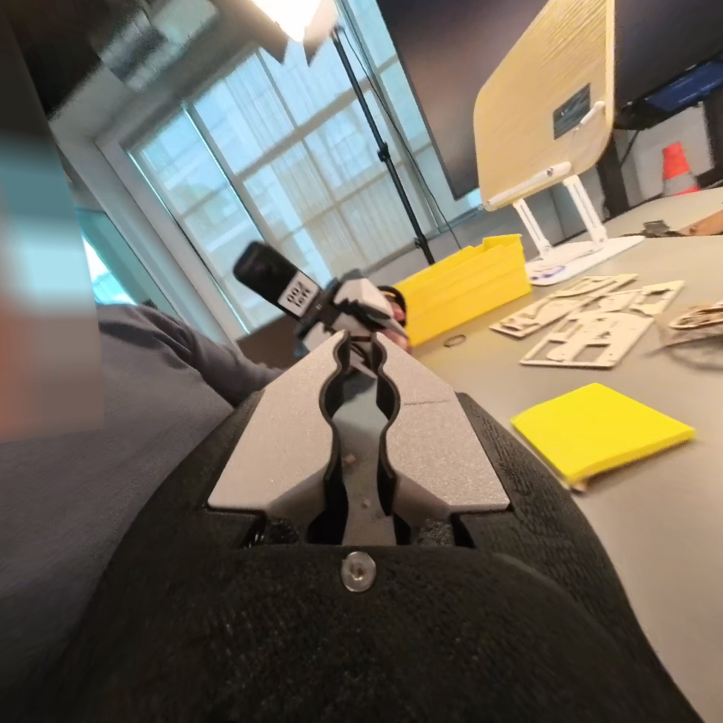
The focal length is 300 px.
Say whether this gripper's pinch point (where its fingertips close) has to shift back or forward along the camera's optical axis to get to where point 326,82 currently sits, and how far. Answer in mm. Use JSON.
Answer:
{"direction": "forward", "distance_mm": 2367}

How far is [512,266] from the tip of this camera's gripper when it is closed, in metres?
0.468

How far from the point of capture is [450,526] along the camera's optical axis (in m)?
0.060

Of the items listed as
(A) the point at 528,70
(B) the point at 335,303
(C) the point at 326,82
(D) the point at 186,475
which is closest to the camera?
(D) the point at 186,475

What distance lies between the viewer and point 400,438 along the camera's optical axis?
0.080m

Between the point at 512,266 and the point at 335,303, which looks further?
the point at 512,266

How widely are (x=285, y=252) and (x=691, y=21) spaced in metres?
2.787

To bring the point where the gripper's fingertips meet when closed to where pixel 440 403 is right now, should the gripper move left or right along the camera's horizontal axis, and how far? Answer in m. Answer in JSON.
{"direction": "right", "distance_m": 0.024}

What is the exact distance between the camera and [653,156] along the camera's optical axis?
222.8 cm

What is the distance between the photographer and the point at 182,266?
3.145m

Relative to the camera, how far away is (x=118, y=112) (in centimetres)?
264.1

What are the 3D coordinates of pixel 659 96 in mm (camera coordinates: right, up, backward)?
(1111, 989, -1131)

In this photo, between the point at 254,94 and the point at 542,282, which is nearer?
the point at 542,282

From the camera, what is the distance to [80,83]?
7.307 ft

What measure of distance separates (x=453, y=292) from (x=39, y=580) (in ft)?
1.851

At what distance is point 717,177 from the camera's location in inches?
49.77

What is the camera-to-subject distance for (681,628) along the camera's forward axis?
12.2cm

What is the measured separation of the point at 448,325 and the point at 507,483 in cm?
52.9

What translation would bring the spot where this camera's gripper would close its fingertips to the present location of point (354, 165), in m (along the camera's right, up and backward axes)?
(-0.065, 1.733, -2.555)

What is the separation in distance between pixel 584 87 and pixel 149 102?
3.605m

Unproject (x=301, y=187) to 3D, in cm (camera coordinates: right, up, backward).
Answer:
(-56.4, 162.6, -283.2)

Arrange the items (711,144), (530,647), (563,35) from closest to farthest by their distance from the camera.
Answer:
(530,647) < (563,35) < (711,144)

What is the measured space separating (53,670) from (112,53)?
10.024 ft

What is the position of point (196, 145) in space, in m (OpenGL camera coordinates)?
(-1.532, 2.007, -2.814)

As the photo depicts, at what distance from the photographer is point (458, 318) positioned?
0.563m

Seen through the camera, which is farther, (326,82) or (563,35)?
(326,82)

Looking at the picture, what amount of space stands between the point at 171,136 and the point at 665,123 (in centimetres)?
401.9
